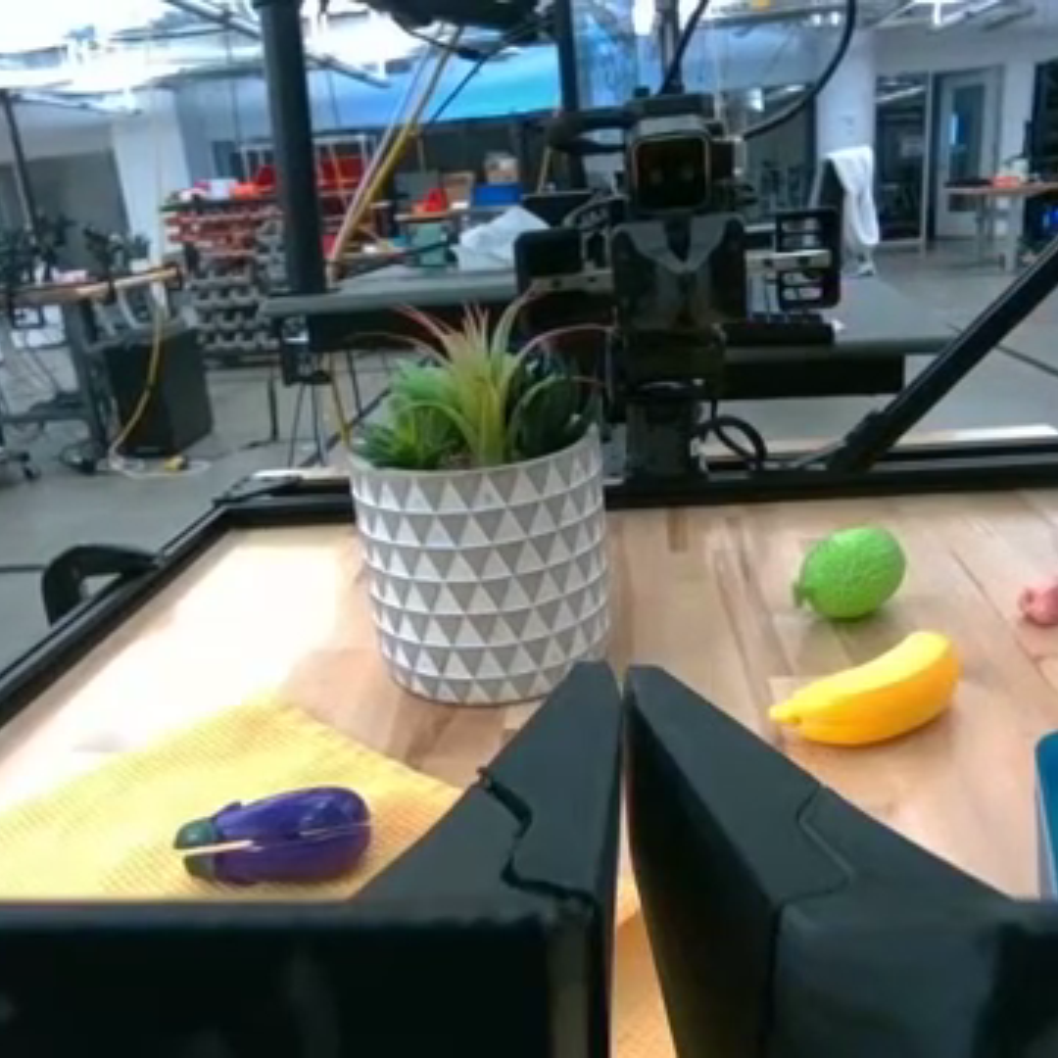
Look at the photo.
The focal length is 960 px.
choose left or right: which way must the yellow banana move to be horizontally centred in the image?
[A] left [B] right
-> A
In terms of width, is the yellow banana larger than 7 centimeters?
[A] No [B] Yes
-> A
